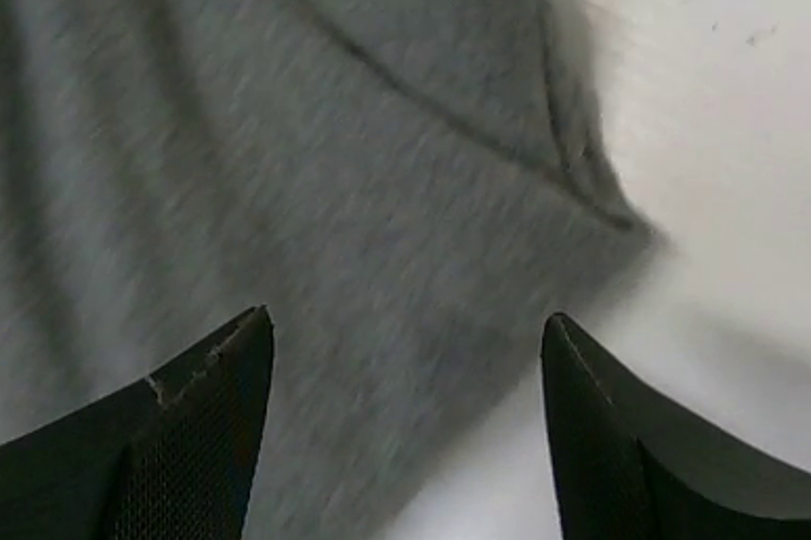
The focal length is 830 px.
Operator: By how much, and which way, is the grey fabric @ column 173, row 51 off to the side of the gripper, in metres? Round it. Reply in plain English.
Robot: 0.06 metres left to line up with the grey fabric @ column 173, row 51.
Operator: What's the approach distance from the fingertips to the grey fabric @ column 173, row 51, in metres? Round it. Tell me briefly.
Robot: 0.09 metres from the fingertips.
